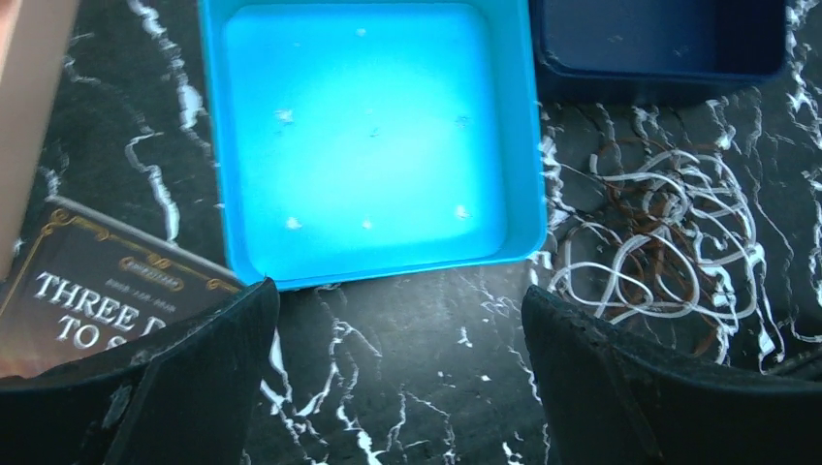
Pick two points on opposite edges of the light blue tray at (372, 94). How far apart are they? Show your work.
Actual size ≈ 21.4 cm
Opposite edges: (215, 147), (537, 118)
Size in pixels = √((537 − 215)² + (147 − 118)²) = 323 px
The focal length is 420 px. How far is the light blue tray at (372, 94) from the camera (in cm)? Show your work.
Depth = focal length × actual size / size in pixels = 420 × 21.4 / 323 = 27.8 cm
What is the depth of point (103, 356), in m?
0.077
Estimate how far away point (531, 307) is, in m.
0.135
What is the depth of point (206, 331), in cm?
9.4
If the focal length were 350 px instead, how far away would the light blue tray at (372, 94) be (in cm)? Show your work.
Depth = focal length × actual size / size in pixels = 350 × 21.4 / 323 = 23.2 cm
